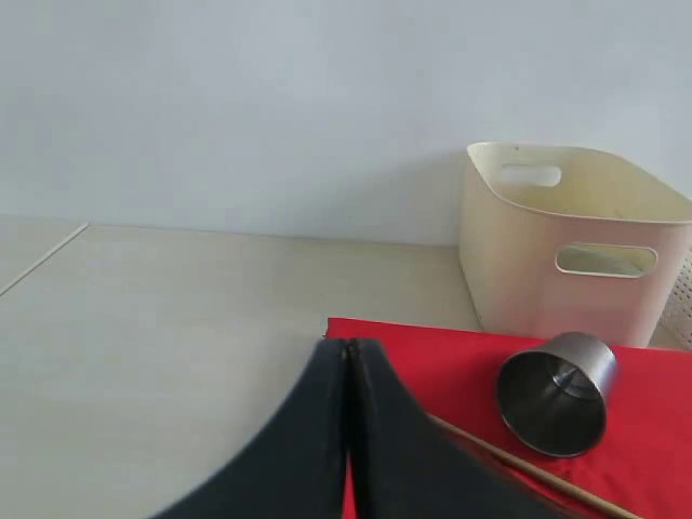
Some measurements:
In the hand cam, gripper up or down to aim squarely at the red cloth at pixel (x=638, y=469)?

down

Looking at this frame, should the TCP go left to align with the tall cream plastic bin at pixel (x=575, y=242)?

no

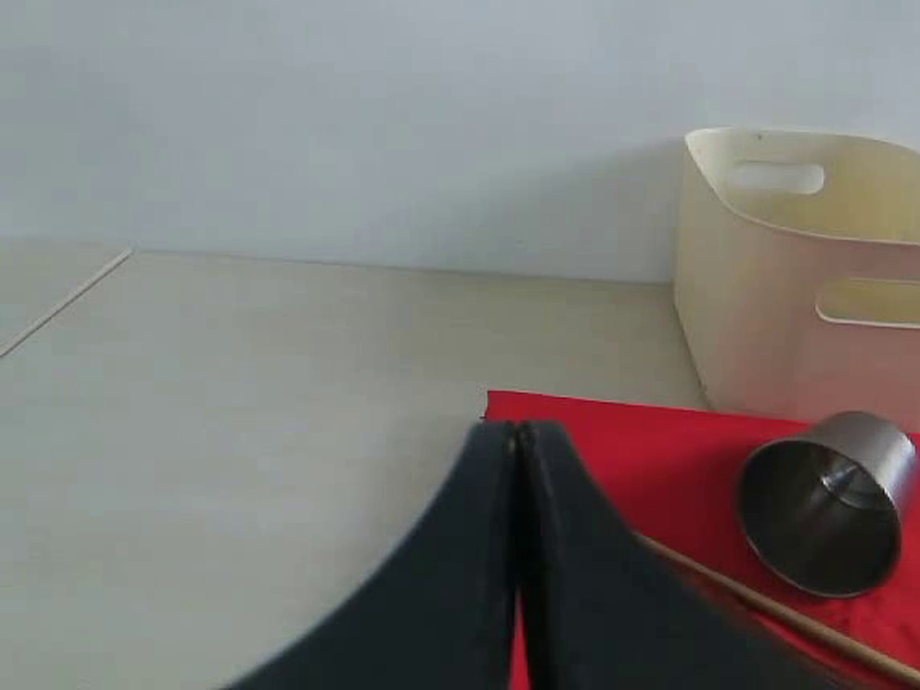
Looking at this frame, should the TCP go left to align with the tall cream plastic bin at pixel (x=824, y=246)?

no

